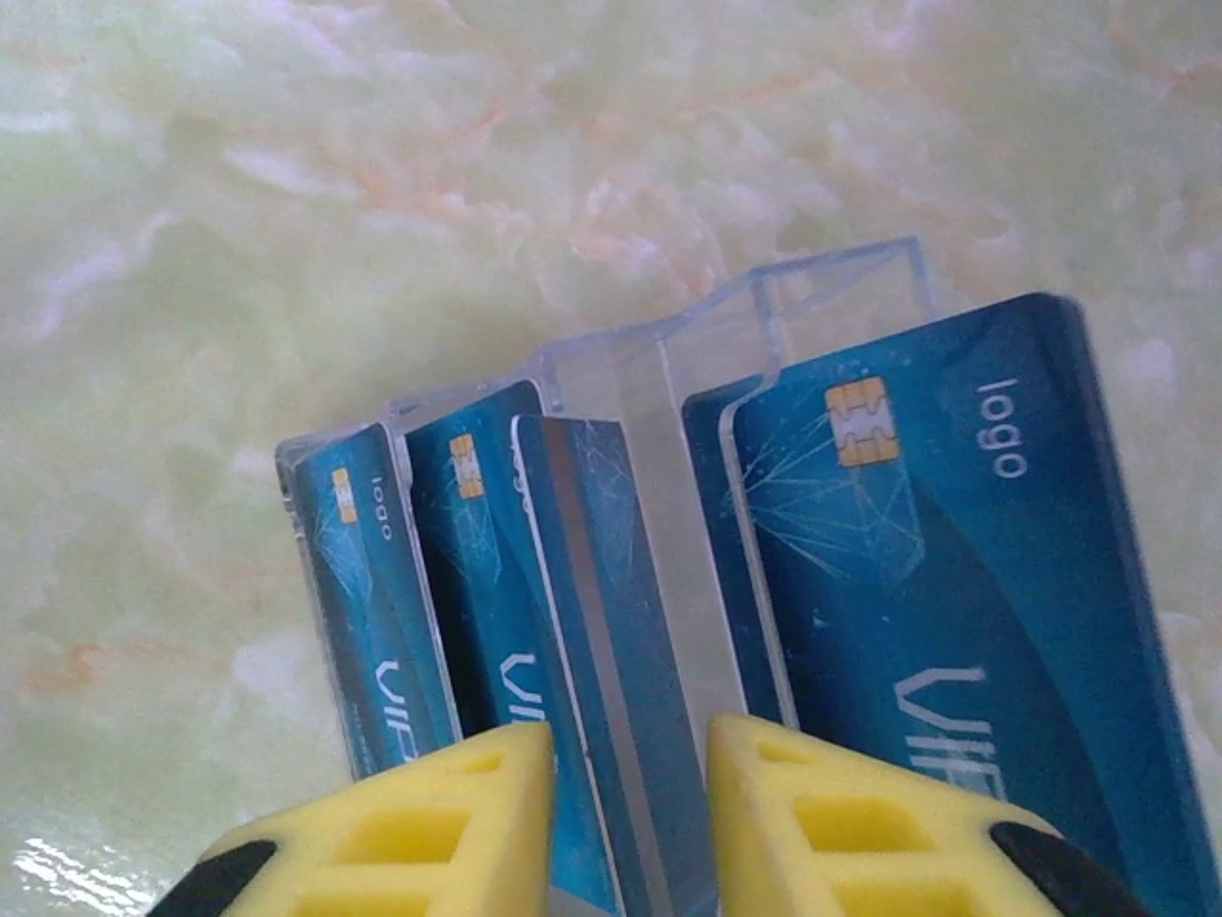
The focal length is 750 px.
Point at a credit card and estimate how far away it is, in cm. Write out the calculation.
Location: (592, 539)
Opposite edges: (572, 676), (672, 653)
Apparent span = √((672 − 572)² + (676 − 653)²) = 103 px
Actual span ≈ 1.7 cm
Distance = focal length × actual span / apparent span = 750 × 1.7 / 103 = 12.4 cm
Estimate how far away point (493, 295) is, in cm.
18.3
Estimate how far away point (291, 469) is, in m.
0.17
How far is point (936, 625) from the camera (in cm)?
9.5
